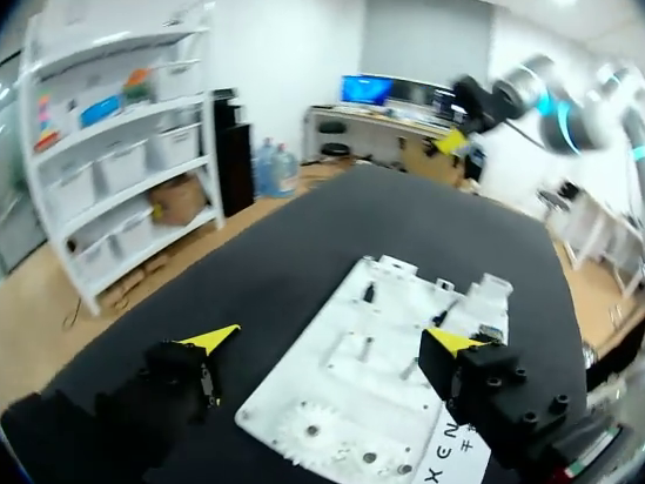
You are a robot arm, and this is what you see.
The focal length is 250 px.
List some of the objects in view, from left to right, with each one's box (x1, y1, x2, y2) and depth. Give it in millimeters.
white storage bin: [114, 208, 154, 257]; 1093 mm
cardboard box: [148, 175, 208, 226]; 1259 mm
white storage bin: [154, 61, 201, 101]; 969 mm
white storage bin: [157, 123, 201, 168]; 1110 mm
black cabinet: [214, 100, 255, 217]; 1524 mm
large water bottle: [254, 137, 275, 197]; 1964 mm
large water bottle: [271, 143, 298, 197]; 1962 mm
white gear: [278, 402, 347, 469]; 149 mm
wooden desk: [304, 107, 464, 186]; 1536 mm
computer monitor: [342, 76, 392, 106]; 2578 mm
cardboard box: [402, 139, 464, 187]; 1534 mm

